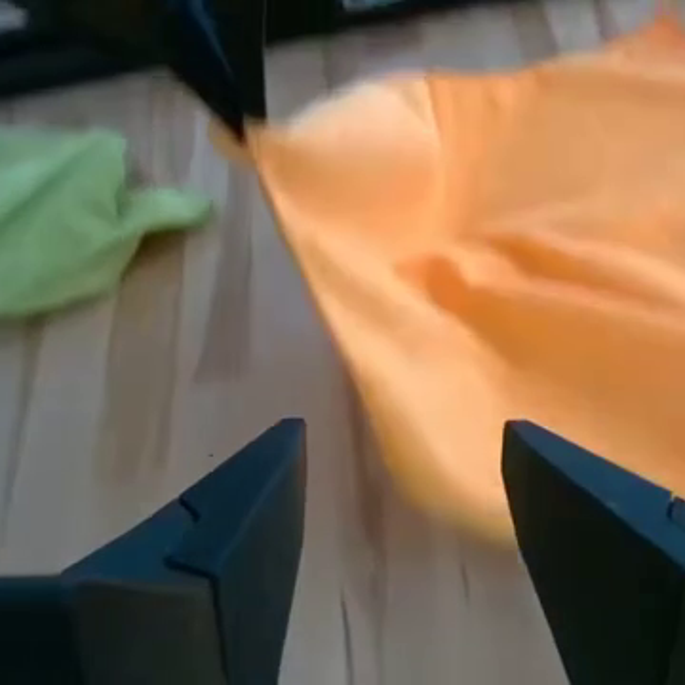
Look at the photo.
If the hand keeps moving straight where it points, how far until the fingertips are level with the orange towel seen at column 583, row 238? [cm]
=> about 22.9 centimeters
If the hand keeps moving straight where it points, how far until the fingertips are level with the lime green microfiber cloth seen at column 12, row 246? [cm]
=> about 28.1 centimeters
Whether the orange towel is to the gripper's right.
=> yep
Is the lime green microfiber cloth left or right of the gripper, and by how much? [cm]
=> 22.8 centimeters left
